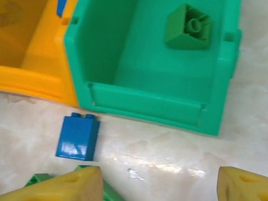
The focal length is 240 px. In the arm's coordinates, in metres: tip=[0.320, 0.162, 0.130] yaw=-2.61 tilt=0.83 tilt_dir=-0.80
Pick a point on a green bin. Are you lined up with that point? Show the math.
Green bin: at (147, 101)
Going straight down, the gripper lands at: (195, 176)
Error right in the image ≈ -0.029 m
Error up in the image ≈ 0.055 m
Image right, in the arm's axes = (cos(yaw), sin(yaw)) = (cos(-2.61), sin(-2.61)) = (-0.862, -0.507)
Image up, in the arm's axes = (-sin(yaw), cos(yaw)) = (0.507, -0.862)
Move = error right × image right + error up × image up = -0.029 × (-0.862, -0.507) + 0.055 × (0.507, -0.862) = (0.053, -0.033) m
Target = tip + move = (0.320, 0.162) + (0.053, -0.033) = (0.373, 0.129) m
Length of the move = √(0.053² + (-0.033)²) = 0.062 m
Lined up (within 0.02 m)? 0.062 ≥ 0.02, so no
